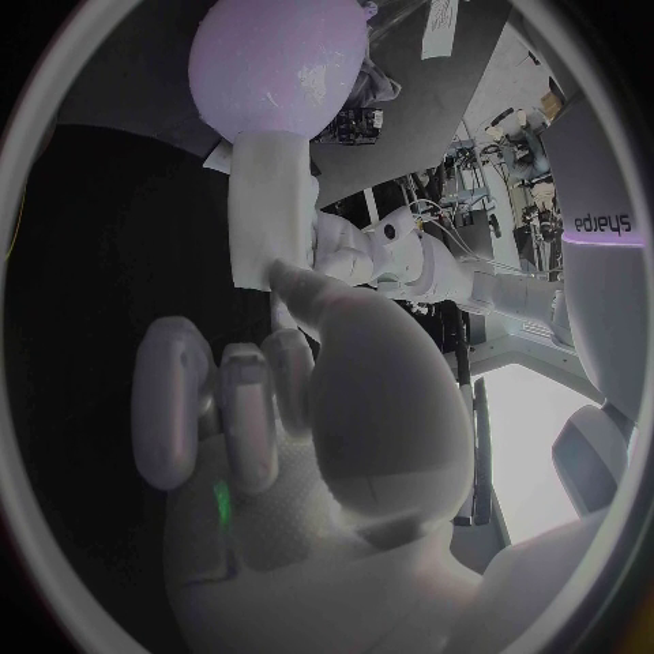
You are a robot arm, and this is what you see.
[INFO] viewer distance to the surface at 360,132: 28 cm
[INFO] the surface at 334,131 depth: 28 cm
[INFO] viewer distance to the surface at 478,220: 102 cm
[INFO] deeper object, the surface at 436,146 vs the surface at 364,128: the surface at 436,146
[INFO] further back: the surface at 455,202 or the surface at 239,335: the surface at 455,202
